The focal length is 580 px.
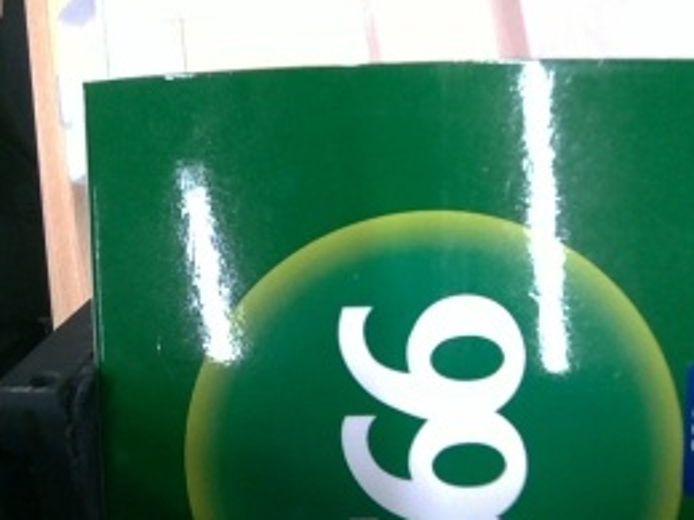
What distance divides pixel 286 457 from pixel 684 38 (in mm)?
347

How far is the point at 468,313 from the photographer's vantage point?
0.067m

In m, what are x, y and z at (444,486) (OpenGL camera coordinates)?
(0.012, -0.027, -0.068)

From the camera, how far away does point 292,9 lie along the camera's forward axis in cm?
29.0

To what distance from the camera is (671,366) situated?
6.8cm

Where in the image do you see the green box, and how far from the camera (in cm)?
(428, 332), 6.7 cm

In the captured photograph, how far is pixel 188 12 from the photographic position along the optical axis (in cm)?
28.3

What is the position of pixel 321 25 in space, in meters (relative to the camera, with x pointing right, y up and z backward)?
(-0.012, 0.118, -0.291)

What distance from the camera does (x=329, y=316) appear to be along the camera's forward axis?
0.068 metres

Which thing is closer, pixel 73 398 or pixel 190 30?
pixel 73 398

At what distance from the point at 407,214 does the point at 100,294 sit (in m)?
0.038

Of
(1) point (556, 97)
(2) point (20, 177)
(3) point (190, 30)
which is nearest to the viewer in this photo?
(1) point (556, 97)

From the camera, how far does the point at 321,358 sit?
0.223 ft

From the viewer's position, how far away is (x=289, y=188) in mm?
67

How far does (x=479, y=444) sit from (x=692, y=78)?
4.9 centimetres

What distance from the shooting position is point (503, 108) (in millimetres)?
66

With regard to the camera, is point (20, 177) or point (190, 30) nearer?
point (190, 30)

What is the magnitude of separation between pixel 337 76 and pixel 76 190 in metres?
0.234
